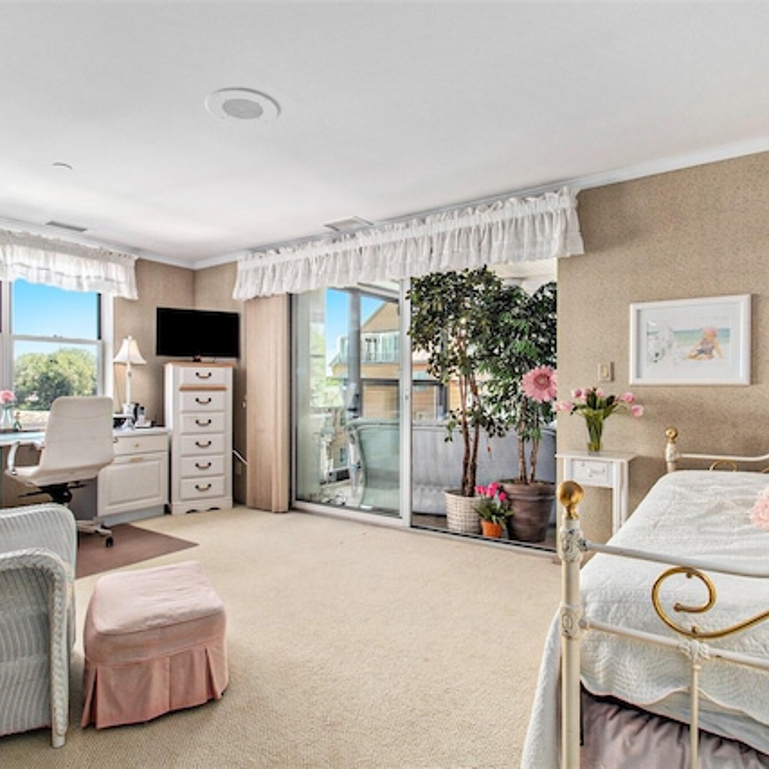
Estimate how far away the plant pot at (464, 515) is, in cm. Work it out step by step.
Edge pixels: (457, 491), (457, 533)
Real size ≈ 32.4 cm
Size in the image = 533 - 491 = 42 px
Focal length ≈ 550 px
Depth = focal length * real size / size in the image = 550 * 32.4 / 42 = 424.3 cm
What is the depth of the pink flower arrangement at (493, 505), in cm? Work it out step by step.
Edge pixels: (494, 481), (493, 523)
Real size ≈ 30.6 cm
Size in the image = sqrt((494 - 493)^2 + (523 - 481)^2) = 42 px
Depth = focal length * real size / size in the image = 550 * 30.6 / 42 = 400.7 cm
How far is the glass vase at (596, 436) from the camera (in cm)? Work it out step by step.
Edge pixels: (596, 414), (591, 453)
Real size ≈ 22.6 cm
Size in the image = sqrt((596 - 591)^2 + (453 - 414)^2) = 39 px
Depth = focal length * real size / size in the image = 550 * 22.6 / 39 = 318.7 cm
